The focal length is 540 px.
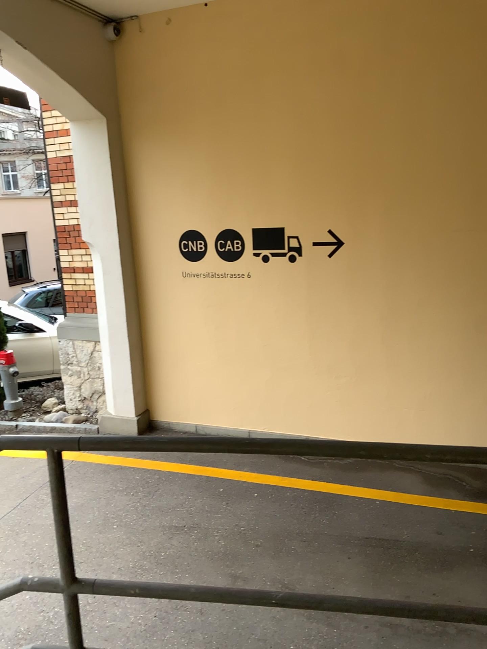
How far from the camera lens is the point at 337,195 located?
4.88m

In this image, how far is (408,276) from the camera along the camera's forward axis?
4.80 metres

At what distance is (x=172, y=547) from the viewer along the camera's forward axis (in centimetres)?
393

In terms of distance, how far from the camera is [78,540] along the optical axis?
4031 millimetres

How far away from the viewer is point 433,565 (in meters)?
3.64

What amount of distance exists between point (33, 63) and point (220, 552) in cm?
408

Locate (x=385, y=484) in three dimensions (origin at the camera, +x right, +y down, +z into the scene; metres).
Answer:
(1.23, 1.44, 4.64)

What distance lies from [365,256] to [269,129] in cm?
147

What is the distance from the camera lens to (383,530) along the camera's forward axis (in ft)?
13.3

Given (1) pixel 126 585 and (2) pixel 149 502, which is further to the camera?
(2) pixel 149 502

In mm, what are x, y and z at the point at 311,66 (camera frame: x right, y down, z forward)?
(607, -2196, 4703)

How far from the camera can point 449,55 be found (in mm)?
4305

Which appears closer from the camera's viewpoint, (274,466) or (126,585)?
(126,585)

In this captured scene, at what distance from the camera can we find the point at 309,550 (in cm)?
385

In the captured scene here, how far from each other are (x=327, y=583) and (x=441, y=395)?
2.12m

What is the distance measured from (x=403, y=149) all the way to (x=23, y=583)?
4.25 metres

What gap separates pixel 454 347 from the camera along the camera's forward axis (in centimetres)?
478

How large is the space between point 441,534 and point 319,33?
4.18 meters

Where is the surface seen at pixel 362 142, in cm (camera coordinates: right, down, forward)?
(105, -153, 468)

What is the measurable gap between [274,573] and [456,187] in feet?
10.9
